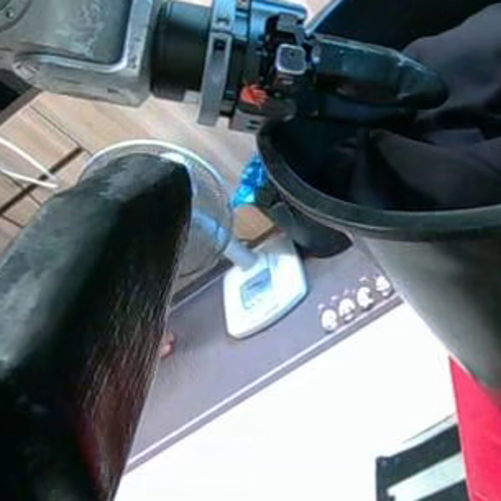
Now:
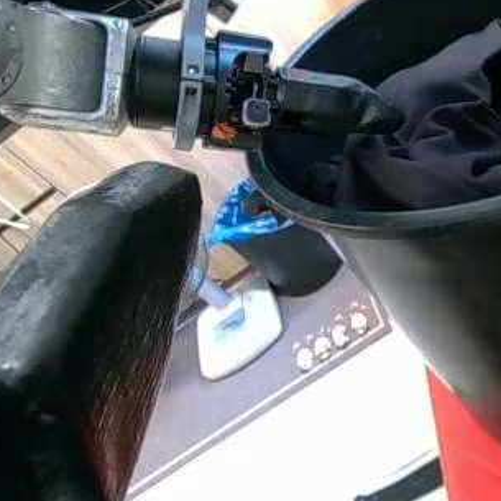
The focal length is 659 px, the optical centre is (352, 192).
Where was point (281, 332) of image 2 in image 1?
[306, 293]
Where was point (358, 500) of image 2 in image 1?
[380, 461]
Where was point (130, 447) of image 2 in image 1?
on the gripper
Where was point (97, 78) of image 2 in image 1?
moved
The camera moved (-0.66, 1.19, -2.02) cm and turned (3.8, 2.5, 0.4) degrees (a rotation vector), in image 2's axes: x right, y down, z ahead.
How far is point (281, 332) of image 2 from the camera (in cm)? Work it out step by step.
In image 1: (306, 293)
Lens distortion: small
Without the rotation = (306, 293) rotated by (-3.8, -2.5, -0.4) degrees = (277, 339)
Disparity in y = 339 - 332 = 7 px, too small to triangulate
Depth ~ 159.3 cm
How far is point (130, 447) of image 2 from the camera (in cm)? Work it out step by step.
In image 1: it moves with the camera, so can't triangulate
Depth ~ 7.5 cm
